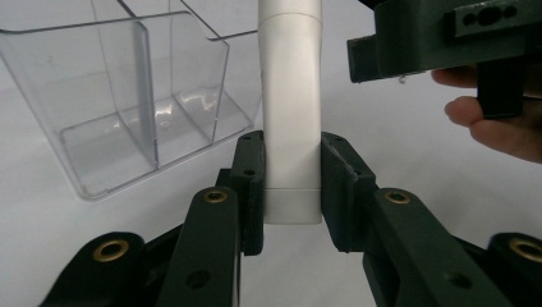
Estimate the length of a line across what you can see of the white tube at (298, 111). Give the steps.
Actual span: about 1.8 cm
Edges: (263, 111), (318, 111)
Apparent span = 318 - 263 = 55 px
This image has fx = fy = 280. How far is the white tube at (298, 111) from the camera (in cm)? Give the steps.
Depth = focal length * actual span / apparent span = 280 * 1.8 / 55 = 9.2 cm
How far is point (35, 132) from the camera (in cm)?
17.2
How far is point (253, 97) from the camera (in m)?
0.190
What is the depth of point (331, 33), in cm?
36.1
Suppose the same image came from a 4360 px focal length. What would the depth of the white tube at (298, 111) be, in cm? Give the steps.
Depth = focal length * actual span / apparent span = 4360 * 1.8 / 55 = 142.7 cm
